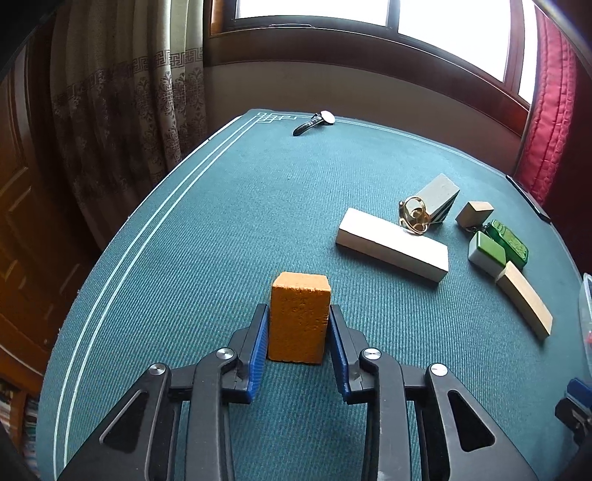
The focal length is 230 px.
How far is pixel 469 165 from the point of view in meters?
0.348

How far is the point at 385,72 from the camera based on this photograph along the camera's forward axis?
0.440 m

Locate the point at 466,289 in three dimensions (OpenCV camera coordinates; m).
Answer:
(0.140, 0.032, 0.148)

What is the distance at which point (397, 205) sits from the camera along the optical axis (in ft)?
0.701

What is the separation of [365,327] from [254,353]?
2.97 inches

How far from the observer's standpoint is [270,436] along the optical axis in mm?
84

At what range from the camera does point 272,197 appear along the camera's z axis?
0.208 m

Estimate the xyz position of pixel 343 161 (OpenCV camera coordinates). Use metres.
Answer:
(0.060, -0.113, 0.269)

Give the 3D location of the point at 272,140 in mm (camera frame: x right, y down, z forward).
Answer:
(-36, -163, 307)

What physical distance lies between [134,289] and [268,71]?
0.650 meters

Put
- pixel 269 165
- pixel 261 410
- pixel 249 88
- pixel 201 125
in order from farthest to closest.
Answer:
pixel 201 125
pixel 249 88
pixel 269 165
pixel 261 410

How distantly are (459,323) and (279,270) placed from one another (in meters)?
0.138

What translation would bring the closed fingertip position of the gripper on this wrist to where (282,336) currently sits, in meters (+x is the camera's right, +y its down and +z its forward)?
(-0.007, 0.009, -0.022)

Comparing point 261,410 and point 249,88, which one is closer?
point 261,410

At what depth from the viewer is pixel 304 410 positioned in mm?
95

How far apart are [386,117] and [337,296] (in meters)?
0.606

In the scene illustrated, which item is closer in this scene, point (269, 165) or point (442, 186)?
point (442, 186)

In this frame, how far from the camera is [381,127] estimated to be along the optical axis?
402 millimetres

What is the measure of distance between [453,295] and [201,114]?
2.524 feet

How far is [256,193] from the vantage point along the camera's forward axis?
0.211 meters

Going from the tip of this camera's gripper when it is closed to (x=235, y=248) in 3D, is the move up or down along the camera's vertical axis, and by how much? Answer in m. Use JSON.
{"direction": "up", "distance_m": 0.037}

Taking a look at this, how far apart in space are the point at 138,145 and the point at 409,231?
766 mm

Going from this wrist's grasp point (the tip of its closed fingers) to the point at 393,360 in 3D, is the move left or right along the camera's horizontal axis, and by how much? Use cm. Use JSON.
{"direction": "right", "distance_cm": 3.6}

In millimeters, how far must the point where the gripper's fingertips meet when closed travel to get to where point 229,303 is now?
41

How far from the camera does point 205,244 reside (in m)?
0.164

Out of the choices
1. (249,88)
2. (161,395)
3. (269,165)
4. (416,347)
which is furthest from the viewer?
(249,88)

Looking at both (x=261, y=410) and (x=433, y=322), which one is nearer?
(x=261, y=410)
